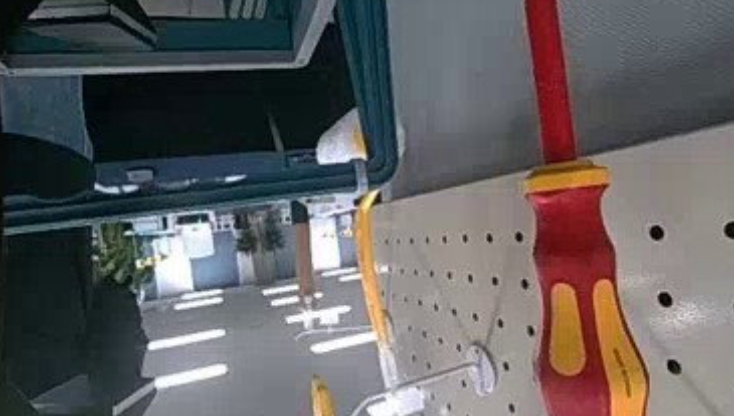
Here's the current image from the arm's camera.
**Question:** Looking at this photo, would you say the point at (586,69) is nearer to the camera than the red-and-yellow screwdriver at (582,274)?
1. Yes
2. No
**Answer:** 2

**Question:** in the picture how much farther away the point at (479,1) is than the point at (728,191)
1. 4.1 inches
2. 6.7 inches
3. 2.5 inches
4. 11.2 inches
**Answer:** 2

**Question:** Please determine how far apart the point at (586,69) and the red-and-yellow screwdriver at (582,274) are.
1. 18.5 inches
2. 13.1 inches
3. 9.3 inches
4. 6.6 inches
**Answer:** 4

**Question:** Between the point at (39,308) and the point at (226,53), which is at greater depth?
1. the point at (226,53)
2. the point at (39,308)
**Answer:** 2

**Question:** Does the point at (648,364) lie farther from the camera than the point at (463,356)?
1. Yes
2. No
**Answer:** 2

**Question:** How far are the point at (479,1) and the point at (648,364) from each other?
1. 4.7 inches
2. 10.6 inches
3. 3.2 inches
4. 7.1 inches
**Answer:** 2

